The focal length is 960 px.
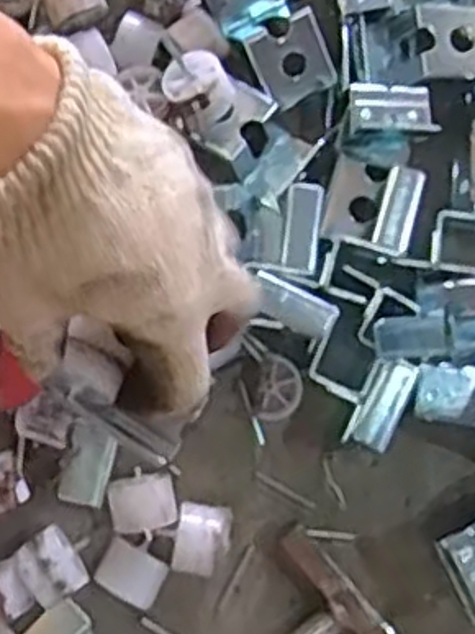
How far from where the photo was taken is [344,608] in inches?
21.13

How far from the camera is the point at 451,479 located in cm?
56.7

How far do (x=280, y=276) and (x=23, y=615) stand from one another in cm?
22.2

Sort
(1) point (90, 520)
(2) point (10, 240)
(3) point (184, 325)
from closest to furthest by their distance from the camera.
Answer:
(2) point (10, 240) < (3) point (184, 325) < (1) point (90, 520)

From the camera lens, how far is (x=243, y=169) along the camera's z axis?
55.5 centimetres

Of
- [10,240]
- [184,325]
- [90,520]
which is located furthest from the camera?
[90,520]

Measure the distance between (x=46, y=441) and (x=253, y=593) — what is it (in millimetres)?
140

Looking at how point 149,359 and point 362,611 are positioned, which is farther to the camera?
point 362,611

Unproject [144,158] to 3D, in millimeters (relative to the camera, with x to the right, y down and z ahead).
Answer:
(-32, -55, 329)

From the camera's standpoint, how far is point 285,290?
1.684ft

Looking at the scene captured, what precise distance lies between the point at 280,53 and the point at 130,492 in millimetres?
254

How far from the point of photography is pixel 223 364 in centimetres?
54.9

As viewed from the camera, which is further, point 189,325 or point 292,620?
point 292,620

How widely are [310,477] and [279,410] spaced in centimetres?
4.7

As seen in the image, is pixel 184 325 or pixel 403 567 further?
pixel 403 567

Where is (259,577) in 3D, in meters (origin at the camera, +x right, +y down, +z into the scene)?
(0.011, 0.140, 0.548)

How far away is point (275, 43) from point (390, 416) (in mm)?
214

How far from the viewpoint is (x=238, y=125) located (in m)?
0.537

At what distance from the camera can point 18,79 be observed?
0.289 m

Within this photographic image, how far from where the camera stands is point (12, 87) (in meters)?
0.287

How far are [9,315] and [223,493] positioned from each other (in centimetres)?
24.2

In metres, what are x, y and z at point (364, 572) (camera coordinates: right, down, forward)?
(0.068, 0.138, 0.556)

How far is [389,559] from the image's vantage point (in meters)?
0.561
